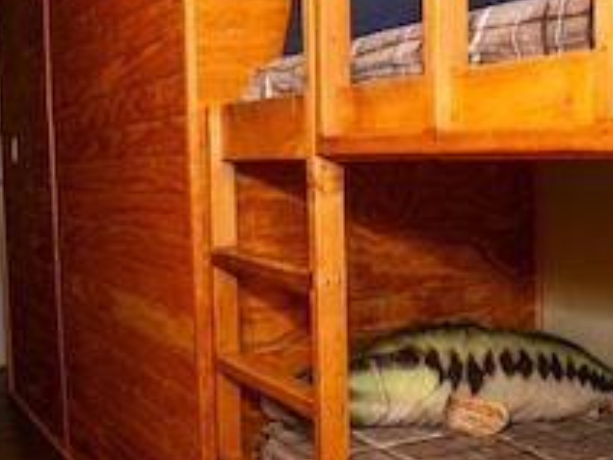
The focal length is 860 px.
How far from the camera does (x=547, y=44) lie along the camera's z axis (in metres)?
1.27

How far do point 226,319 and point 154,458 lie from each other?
26.1 inches

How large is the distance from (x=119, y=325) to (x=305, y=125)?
1350 millimetres

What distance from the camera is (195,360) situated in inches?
88.3

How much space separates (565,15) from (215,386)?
1345 millimetres

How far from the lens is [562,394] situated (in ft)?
7.58

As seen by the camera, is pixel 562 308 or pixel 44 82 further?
pixel 44 82

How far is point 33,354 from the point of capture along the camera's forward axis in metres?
4.12

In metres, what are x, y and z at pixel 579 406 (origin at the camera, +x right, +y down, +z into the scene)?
(0.74, 0.47, 2.32)

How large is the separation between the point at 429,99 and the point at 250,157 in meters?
0.69

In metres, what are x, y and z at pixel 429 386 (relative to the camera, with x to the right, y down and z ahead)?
(0.32, 0.40, 2.23)

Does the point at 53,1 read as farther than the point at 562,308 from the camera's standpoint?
Yes

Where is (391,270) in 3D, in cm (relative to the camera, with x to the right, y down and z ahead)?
(25, 12, 253)

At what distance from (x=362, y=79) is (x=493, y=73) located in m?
0.48

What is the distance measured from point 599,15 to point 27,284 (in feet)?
11.6

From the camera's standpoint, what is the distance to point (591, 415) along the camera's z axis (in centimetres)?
233

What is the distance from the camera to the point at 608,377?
7.84ft

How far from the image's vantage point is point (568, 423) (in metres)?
2.27

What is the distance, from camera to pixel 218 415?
7.24ft

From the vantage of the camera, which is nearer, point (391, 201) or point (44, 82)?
point (391, 201)

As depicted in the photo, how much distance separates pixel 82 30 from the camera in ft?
9.87
